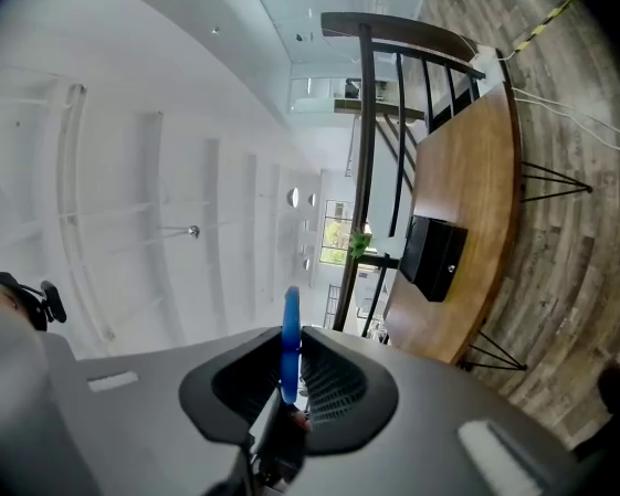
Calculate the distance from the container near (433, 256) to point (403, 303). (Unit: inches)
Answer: 14.8
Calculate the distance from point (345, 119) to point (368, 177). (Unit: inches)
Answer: 118.9
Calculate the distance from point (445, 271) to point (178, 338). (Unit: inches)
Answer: 165.8
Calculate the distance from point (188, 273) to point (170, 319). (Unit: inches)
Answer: 38.9
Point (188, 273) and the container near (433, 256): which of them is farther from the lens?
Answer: point (188, 273)
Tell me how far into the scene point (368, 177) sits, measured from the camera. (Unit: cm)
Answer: 92.9
